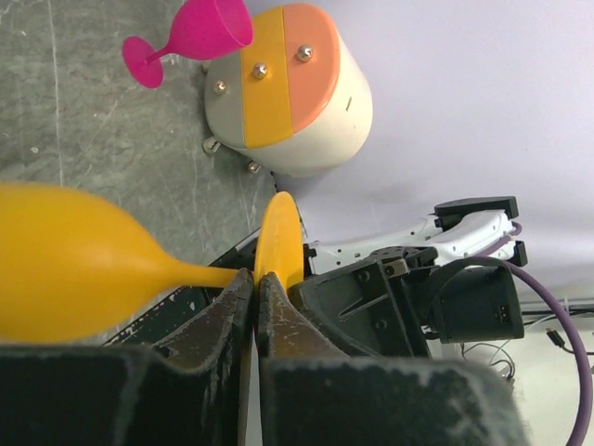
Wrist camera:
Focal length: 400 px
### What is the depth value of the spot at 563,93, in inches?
26.5

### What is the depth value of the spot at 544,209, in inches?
29.7

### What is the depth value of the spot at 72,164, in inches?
17.4

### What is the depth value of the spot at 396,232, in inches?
23.3

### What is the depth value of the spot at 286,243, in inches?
7.0

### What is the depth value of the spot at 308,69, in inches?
22.5

